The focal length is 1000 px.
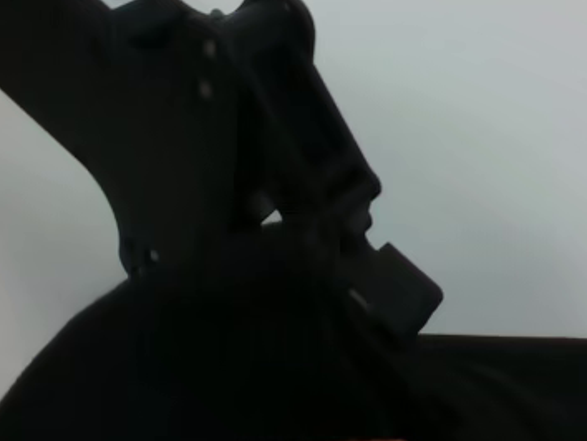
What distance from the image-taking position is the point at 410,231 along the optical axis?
39.6 centimetres

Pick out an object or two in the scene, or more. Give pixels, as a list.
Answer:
- black fabric [506, 430]

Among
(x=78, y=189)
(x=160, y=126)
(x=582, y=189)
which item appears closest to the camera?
(x=160, y=126)

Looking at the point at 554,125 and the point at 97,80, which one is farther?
the point at 554,125

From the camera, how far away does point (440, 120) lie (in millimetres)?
432

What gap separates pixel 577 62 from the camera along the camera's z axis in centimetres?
48.3

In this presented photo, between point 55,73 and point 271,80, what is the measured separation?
44 millimetres

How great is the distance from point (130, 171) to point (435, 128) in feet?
0.846

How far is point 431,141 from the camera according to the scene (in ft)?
1.392

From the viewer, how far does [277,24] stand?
0.170 meters

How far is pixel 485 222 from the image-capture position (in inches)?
16.20

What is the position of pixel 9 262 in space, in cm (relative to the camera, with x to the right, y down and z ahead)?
(-9.2, 1.4, 33.2)

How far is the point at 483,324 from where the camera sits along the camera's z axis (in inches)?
15.18

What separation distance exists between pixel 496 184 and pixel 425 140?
0.036 m

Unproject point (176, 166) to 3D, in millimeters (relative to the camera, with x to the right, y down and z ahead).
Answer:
(-21, -10, 181)

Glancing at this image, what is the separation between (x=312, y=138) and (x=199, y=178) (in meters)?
0.021

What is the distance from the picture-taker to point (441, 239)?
400 millimetres
